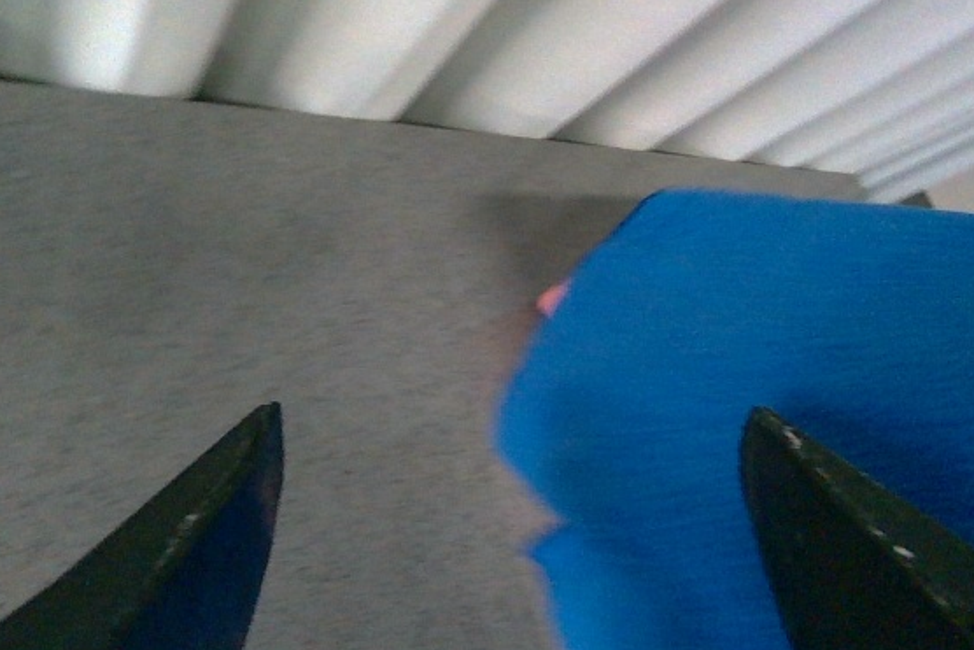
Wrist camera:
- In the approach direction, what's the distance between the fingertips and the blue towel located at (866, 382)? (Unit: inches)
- 0.5in
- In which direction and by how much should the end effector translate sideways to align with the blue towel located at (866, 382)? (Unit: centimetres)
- right by 5.9cm
